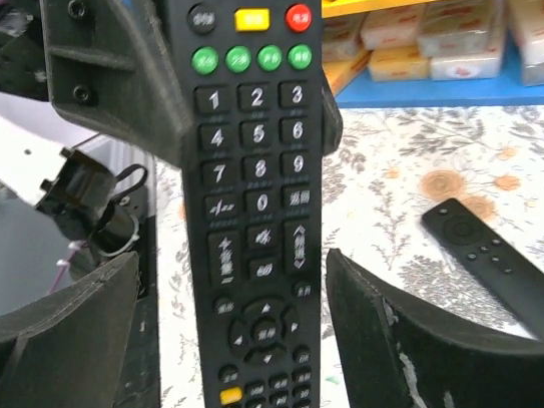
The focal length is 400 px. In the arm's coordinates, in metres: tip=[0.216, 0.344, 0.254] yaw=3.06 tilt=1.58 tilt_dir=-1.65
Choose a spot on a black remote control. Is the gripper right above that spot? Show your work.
Black remote control: pixel (526, 291)
Spot straight below the gripper: (232, 261)
Offset right in the image ~ 0.147 m
Offset up in the image ~ 0.067 m (as if seen from straight overhead; perspective puts the point's pixel below the landing spot)
Image right, in the arm's axes = (cos(yaw), sin(yaw)) = (cos(3.06), sin(3.06)) = (-0.997, 0.082)
Image up, in the arm's axes = (-sin(yaw), cos(yaw)) = (-0.082, -0.997)
Move = offset right * image right + offset up * image up = 0.147 * (-0.997, 0.082) + 0.067 * (-0.082, -0.997) = (-0.152, -0.055) m
New position = tip + move = (0.216, 0.344) + (-0.152, -0.055) = (0.064, 0.289) m
Distance to move = sqrt((-0.152)**2 + (-0.055)**2) = 0.162 m
Lined up (within 0.02 m)? 0.162 >= 0.02, so no
